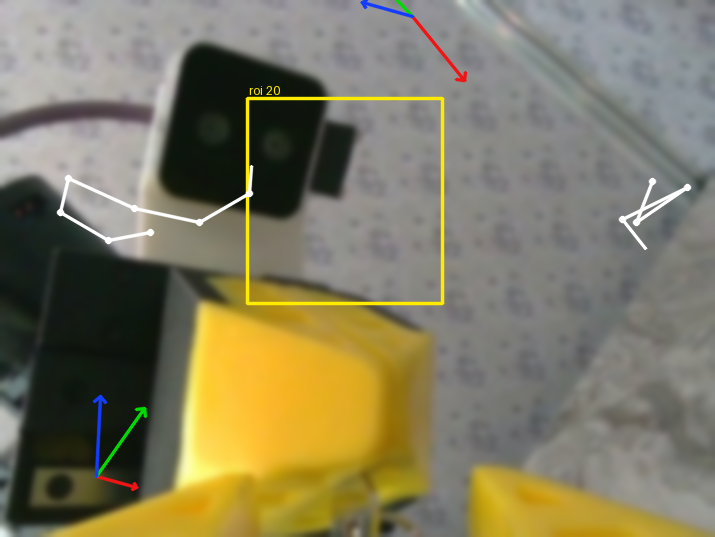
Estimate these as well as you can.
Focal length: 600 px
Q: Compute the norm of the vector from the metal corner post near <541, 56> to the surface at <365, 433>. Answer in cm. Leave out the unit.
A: 85.3
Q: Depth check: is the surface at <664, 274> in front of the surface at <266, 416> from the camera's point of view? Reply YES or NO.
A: NO
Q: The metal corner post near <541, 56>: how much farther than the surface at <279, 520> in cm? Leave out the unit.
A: 72.7
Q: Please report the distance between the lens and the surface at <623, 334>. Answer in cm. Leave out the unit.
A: 72.5
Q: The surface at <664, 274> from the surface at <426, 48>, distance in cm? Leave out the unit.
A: 43.2
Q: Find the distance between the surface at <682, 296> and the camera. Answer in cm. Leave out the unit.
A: 67.6
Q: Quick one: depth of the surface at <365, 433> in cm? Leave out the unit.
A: 9.1
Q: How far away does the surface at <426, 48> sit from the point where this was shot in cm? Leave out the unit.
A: 83.1
